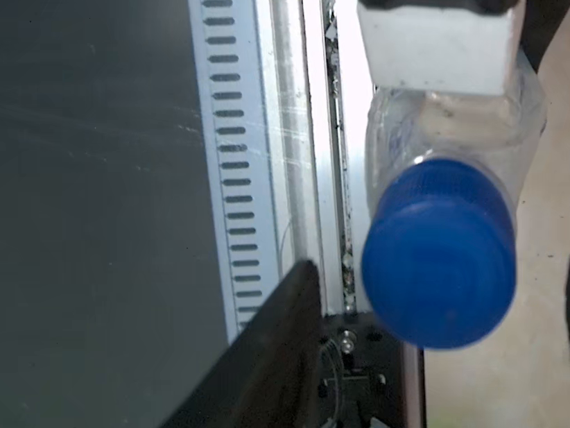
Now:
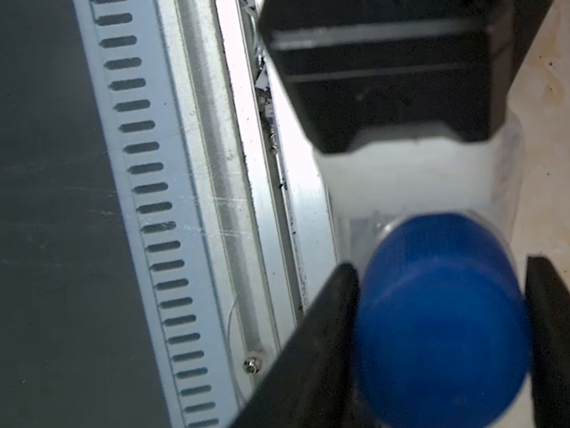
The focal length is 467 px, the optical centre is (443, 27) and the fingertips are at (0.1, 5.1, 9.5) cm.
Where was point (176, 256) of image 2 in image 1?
[244, 175]
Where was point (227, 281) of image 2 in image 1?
[285, 203]
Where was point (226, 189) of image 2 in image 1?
[292, 122]
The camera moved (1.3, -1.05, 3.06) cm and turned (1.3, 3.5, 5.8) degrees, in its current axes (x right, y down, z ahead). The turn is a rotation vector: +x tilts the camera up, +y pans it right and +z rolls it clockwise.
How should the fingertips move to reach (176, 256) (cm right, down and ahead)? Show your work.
Match in image 1: (244, 175)
Lens distortion: small
Corrected for the turn = (244, 175) rotated by (-1.3, -3.5, -5.8) degrees = (225, 213)
Shift in x = 225 - 176 = 49 px
Pixels from centre = 225 - 443 = -218 px
Depth = (focal length · move right - pixels from centre · move ahead) / shift = (467 · 1.3 - (-218) · 3.06) / 49 = (607.1 - (-667.08)) / 49 = 1274.18 / 49 = 26.0 cm
Right of the camera ≈ -15.0 cm
Down from the camera ≈ 11.9 cm
Offset = (right, down, depth) - fingertips = (-15.0, 11.9, 26.0) - (0.1, 5.1, 9.5) = (-15.1, 6.8, 16.5) cm
Would the fingertips close on that exact spot? no
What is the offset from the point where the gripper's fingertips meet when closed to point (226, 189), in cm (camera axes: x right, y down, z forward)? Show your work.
Match in image 1: (292, 122)
Lens distortion: small
Corrected for the turn = (292, 122) rotated by (-1.3, -3.5, -5.8) degrees = (270, 152)
Shift in x = 270 - 226 = 44 px
Pixels from centre = 270 - 443 = -173 px
Depth = (focal length · move right - pixels from centre · move ahead) / shift = (467 · 1.3 - (-173) · 3.06) / 44 = (607.1 - (-529.38)) / 44 = 1136.48 / 44 = 25.8 cm
Right of the camera ≈ -12.1 cm
Down from the camera ≈ 8.4 cm
Offset = (right, down, depth) - fingertips = (-12.1, 8.4, 25.8) - (0.1, 5.1, 9.5) = (-12.2, 3.3, 16.3) cm
Would the fingertips close on that exact spot? no
